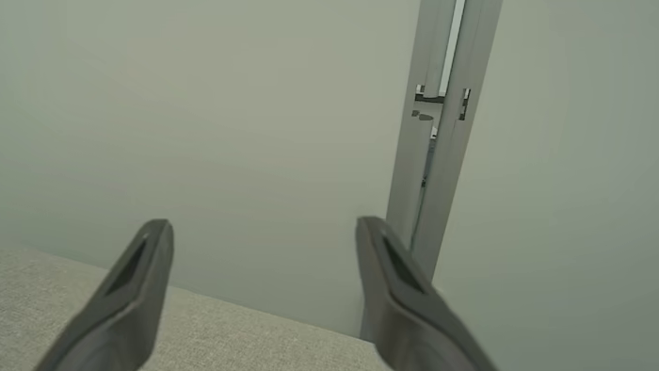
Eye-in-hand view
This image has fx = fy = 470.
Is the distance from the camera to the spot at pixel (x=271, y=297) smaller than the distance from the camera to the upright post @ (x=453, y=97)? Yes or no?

no

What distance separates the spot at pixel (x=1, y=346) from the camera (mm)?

260 mm

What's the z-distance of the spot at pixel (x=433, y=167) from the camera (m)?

0.538 m

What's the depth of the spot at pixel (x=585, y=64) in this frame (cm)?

47.1 cm

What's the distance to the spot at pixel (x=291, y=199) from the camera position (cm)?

57.1 cm

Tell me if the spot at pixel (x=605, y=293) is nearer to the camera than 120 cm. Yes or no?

yes

